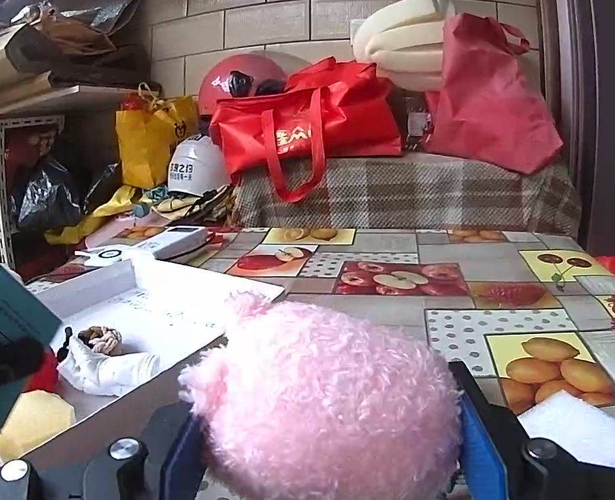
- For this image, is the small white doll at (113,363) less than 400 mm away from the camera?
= Yes.
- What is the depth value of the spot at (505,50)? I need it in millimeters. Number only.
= 745
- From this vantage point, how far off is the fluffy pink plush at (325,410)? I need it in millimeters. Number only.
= 91
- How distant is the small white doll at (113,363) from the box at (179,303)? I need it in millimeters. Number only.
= 181
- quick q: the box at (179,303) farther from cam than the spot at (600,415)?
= Yes.
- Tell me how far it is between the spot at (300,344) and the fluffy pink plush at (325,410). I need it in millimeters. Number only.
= 19
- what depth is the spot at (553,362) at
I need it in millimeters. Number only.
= 295
